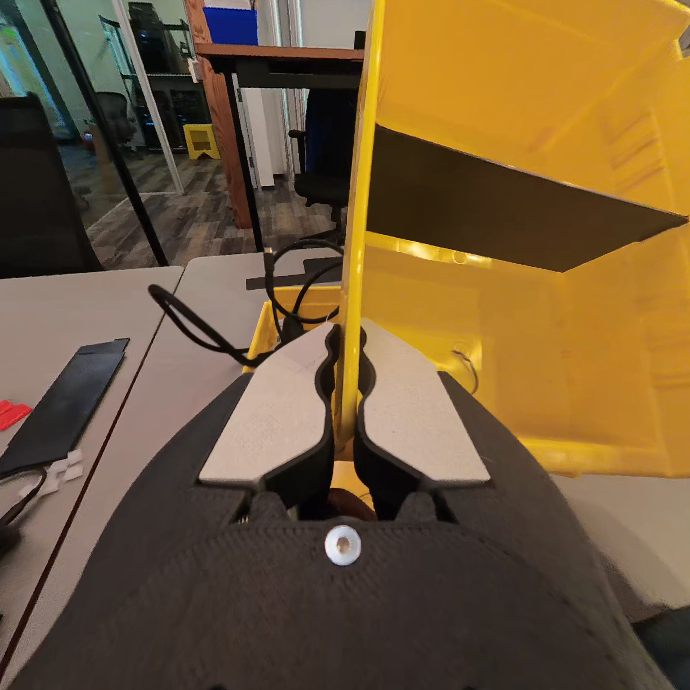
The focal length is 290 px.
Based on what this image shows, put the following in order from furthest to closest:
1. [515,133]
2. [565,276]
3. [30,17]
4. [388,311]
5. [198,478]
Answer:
1. [30,17]
2. [515,133]
3. [565,276]
4. [388,311]
5. [198,478]

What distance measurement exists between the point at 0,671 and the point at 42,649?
1.094 ft

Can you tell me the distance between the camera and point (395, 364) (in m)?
0.097

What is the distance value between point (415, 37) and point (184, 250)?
2.604m

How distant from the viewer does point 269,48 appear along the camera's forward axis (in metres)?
1.226

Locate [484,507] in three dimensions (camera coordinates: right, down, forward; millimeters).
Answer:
(28, 33, 58)

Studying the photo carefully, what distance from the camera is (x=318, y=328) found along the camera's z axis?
0.116 metres

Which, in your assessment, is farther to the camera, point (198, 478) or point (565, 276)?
point (565, 276)

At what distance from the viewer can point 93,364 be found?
0.449m

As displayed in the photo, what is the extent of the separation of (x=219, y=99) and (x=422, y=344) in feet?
9.133

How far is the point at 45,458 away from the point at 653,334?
0.570 metres

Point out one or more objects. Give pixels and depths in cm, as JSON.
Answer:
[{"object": "black divider", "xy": [504, 201], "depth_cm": 17.0}, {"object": "flat black strip", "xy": [74, 392], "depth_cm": 40.7}]

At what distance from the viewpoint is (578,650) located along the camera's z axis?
0.039 metres

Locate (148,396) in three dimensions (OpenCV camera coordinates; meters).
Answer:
(-0.266, 0.070, 0.392)

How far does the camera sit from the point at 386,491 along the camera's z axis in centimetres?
7.0

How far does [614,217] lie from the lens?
0.562 feet

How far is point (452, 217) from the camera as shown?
187 mm

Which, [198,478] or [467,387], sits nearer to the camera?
[198,478]
